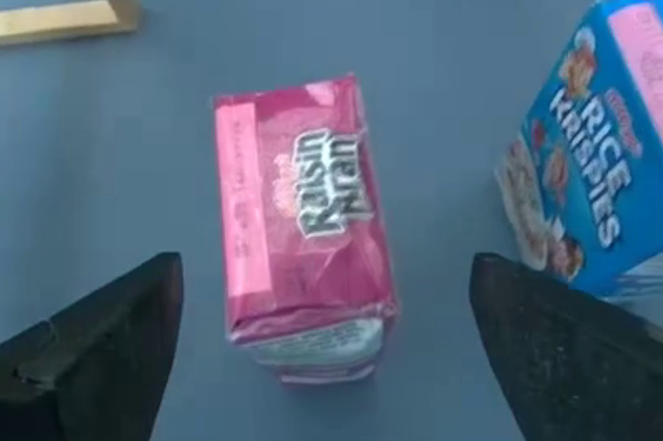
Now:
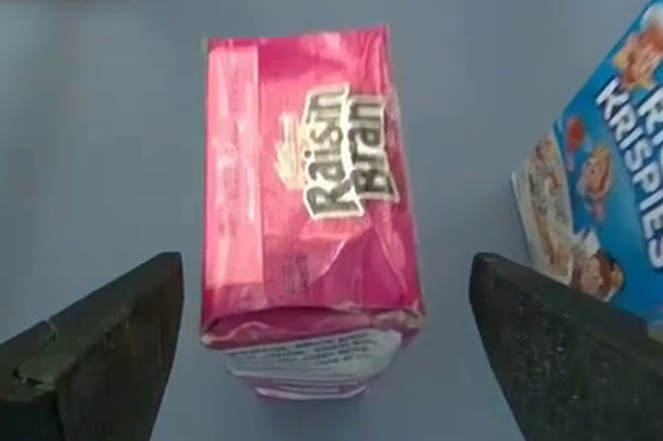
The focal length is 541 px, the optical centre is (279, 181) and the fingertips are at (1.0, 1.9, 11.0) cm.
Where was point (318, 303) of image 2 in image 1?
[314, 302]
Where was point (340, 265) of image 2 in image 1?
[330, 272]
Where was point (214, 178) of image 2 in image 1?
[228, 212]
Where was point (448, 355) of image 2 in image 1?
[438, 335]
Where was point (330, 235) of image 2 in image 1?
[320, 250]
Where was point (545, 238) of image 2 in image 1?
[525, 225]
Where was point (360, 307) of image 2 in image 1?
[347, 303]
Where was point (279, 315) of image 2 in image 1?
[285, 314]
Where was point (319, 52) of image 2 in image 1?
[302, 103]
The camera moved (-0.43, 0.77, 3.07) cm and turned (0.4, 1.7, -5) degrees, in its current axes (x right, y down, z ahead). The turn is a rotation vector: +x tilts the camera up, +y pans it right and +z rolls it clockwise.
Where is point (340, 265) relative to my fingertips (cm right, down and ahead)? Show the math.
Same point in image 1: (330, 272)
Lens distortion: small
With the camera's turn undone = (330, 272) rotated by (-0.4, -1.7, 5) degrees = (306, 279)
Disparity in x = 306 − 340 = -34 px
Pixels from centre = 306 − 279 = 27 px
Depth = (focal length × move right − pixels from centre × move ahead) / disparity = (541 × (-0.43) − 27 × 3.07) / (-34) = (-232.63 − 82.89) / (-34) = -315.52 / (-34) = 9.3 cm
Right of the camera = (x − centre x) × depth / focal length = (340 − 279) × 9.3 / 541 = 1.0 cm
Down from the camera = (y − centre y) × depth / focal length = (265 − 181) × 9.3 / 541 = 1.4 cm
Offset = (right, down, depth) − fingertips = (1.0, 1.4, 9.3) − (1.0, 1.9, 11.0) = (0.0, -0.5, -1.7) cm
If I closed now, would that point be between the fingertips? maybe
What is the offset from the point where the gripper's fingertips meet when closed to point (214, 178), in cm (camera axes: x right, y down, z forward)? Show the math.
Same point in image 1: (228, 212)
Lens distortion: small
With the camera's turn undone = (228, 212) rotated by (-0.4, -1.7, 5) degrees = (209, 211)
Disparity in y = 211 − 178 = 33 px
Pixels from centre = 211 − 181 = 30 px
Depth = (focal length × move down − pixels from centre × move ahead) / disparity = (541 × 0.77 − 30 × 3.07) / 33 = (416.57 − 92.1) / 33 = 324.47 / 33 = 9.8 cm
Right of the camera = (x − centre x) × depth / focal length = (214 − 279) × 9.8 / 541 = -1.2 cm
Down from the camera = (y − centre y) × depth / focal length = (178 − 181) × 9.8 / 541 = -0.1 cm
Offset = (right, down, depth) − fingertips = (-1.2, -0.1, 9.8) − (1.0, 1.9, 11.0) = (-2.2, -2.0, -1.2) cm
If I closed now, would that point be between the fingertips? no
